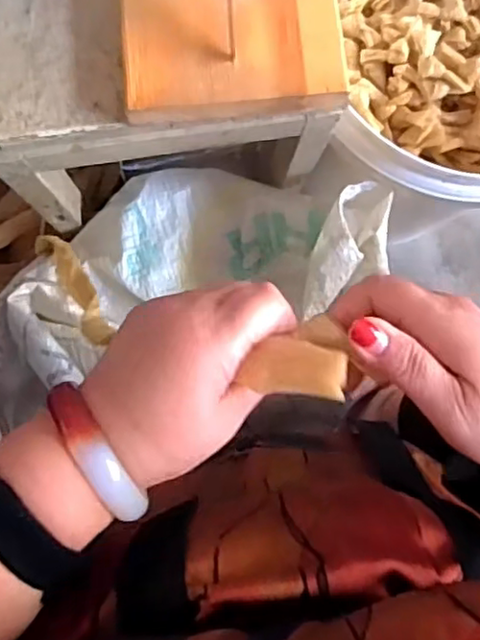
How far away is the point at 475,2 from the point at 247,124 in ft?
1.14

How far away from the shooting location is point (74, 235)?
64.2 cm

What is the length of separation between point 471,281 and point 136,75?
62.5cm

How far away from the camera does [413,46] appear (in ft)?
1.89

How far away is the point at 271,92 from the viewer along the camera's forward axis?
1.242ft

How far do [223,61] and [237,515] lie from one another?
0.26 meters

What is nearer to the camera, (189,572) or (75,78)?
(189,572)

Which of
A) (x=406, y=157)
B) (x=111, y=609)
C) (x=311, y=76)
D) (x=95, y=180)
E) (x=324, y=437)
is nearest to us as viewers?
(x=111, y=609)

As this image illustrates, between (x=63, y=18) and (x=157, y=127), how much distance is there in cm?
10.3

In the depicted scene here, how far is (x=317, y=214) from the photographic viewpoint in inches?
23.69

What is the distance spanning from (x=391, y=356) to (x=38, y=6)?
327 millimetres

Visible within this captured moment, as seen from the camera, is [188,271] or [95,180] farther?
[95,180]

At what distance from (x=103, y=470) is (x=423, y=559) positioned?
0.489 ft

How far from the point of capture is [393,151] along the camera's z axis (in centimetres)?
52.4

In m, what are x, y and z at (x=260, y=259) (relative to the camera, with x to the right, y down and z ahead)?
(0.020, -0.062, 0.630)

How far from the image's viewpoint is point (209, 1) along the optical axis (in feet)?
1.25

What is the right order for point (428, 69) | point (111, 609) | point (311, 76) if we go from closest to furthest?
point (111, 609) < point (311, 76) < point (428, 69)

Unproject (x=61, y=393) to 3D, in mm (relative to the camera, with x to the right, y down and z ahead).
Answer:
(-84, 33, 312)

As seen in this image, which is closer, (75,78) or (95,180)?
(75,78)

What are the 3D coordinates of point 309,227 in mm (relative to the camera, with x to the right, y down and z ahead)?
(66, -90, 601)

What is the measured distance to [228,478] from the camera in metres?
0.38

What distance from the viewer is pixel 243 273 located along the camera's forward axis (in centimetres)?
63.8

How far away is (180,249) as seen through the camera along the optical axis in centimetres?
62.1
